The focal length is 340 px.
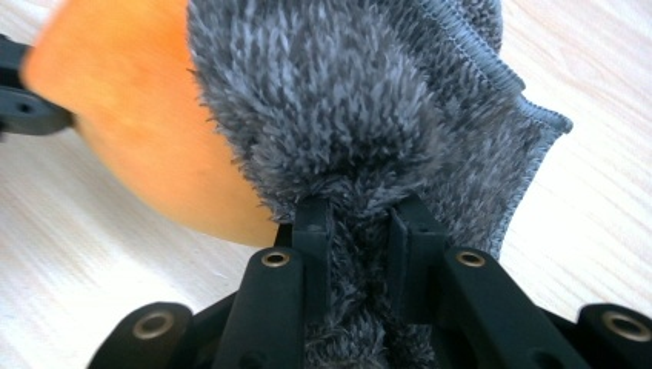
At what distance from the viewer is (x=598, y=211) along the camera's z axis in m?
0.189

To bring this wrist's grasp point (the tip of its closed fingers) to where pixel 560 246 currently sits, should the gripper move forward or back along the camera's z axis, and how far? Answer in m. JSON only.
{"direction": "forward", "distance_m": 0.069}

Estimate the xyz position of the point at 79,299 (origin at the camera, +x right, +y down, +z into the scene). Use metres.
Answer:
(-0.119, 0.055, 0.160)

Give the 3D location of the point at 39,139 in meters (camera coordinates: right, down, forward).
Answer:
(-0.155, -0.024, 0.180)

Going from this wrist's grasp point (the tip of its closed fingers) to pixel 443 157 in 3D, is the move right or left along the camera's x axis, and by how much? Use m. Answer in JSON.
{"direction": "right", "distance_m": 0.025}

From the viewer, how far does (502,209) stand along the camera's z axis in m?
0.104

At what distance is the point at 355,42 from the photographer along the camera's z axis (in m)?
0.086

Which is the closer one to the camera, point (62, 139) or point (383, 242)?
point (383, 242)

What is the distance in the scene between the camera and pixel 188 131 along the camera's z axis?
3.88 inches

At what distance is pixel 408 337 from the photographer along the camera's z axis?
8.9 cm

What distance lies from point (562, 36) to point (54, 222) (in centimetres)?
32.3

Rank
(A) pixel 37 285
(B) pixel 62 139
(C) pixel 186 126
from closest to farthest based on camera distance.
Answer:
(C) pixel 186 126, (A) pixel 37 285, (B) pixel 62 139

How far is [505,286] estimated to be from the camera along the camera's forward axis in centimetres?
6.0

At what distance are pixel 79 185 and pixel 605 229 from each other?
0.944 feet

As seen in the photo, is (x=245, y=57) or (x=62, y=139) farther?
(x=62, y=139)

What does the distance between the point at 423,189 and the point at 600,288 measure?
155 millimetres

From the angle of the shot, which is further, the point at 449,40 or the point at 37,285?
the point at 37,285

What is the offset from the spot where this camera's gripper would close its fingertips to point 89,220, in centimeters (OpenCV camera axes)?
(-12.9, 1.2, 5.8)

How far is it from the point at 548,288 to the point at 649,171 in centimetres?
10.1

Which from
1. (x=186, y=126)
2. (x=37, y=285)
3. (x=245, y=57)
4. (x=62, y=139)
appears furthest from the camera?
(x=62, y=139)

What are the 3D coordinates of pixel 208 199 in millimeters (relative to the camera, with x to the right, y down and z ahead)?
(-38, 5, 109)

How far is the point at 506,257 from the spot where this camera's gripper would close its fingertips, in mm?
115

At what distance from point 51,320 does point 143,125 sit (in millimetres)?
125

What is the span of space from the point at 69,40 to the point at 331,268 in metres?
0.099

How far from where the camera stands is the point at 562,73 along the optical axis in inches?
8.38

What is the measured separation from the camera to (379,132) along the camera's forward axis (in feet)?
0.265

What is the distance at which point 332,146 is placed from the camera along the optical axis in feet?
0.265
